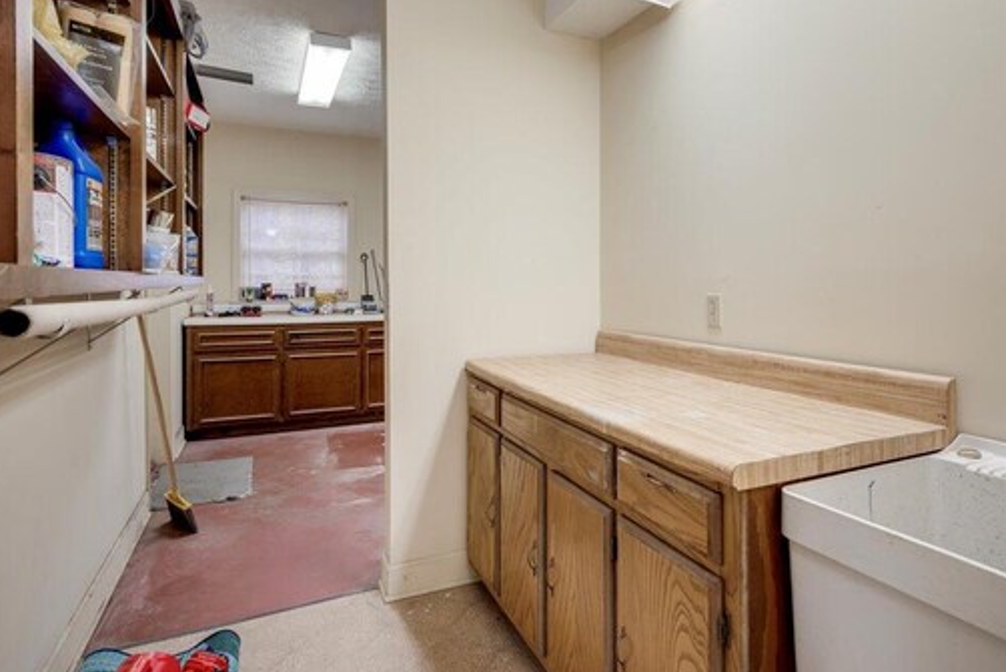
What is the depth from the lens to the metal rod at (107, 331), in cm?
217.2
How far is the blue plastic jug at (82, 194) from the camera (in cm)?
141.0
